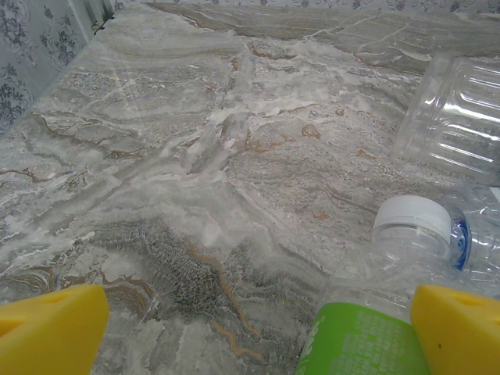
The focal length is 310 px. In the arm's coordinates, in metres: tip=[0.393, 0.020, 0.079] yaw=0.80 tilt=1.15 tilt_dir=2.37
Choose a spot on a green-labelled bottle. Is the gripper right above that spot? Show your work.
Green-labelled bottle: at (367, 348)
Spot straight below the gripper: (260, 351)
Error right in the image ≈ 0.032 m
Error up in the image ≈ -0.012 m
Image right, in the arm's axes = (cos(yaw), sin(yaw)) = (cos(0.80), sin(0.80)) = (0.697, 0.717)
Image up, in the arm's axes = (-sin(yaw), cos(yaw)) = (-0.717, 0.697)
Move = error right × image right + error up × image up = 0.032 × (0.697, 0.717) + (-0.012) × (-0.717, 0.697) = (0.031, 0.015) m
Target = tip + move = (0.393, 0.020) + (0.031, 0.015) = (0.424, 0.035) m
Length of the move = √(0.031² + 0.015²) = 0.034 m
Lined up (within 0.02 m)? 0.034 ≥ 0.02, so no
